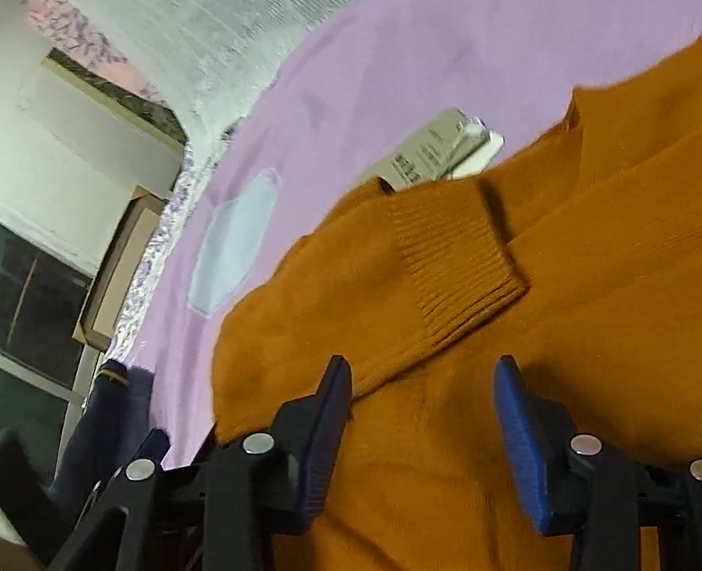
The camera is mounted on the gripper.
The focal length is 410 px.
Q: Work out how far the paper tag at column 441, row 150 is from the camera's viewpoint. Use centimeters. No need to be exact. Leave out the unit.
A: 22
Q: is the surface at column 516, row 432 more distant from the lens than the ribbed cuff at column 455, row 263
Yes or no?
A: no
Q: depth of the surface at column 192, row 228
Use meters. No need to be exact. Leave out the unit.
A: 0.63
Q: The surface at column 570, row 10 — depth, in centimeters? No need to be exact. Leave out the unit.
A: 18
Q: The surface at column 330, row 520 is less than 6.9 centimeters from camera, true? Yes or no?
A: no
